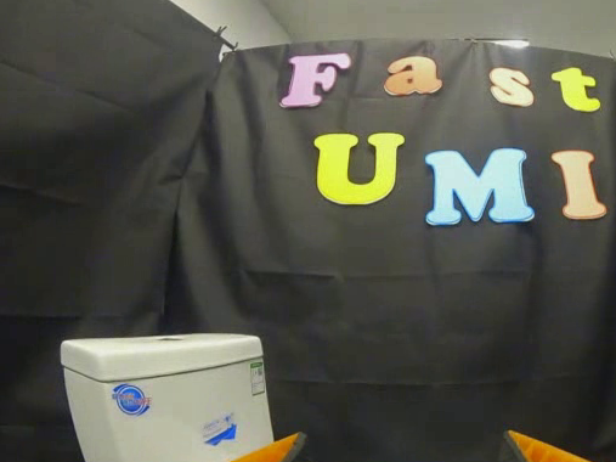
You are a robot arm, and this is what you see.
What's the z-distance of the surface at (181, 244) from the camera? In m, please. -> 1.34 m.
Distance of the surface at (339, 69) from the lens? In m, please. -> 1.57 m.
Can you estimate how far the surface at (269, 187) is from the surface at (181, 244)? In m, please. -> 0.37 m.
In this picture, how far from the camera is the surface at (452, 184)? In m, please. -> 1.21 m.
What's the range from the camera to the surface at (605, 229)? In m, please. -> 0.98 m.
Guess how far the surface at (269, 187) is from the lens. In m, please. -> 1.36 m.
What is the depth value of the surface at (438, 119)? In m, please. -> 1.33 m.
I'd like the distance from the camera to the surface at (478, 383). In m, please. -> 0.95 m.
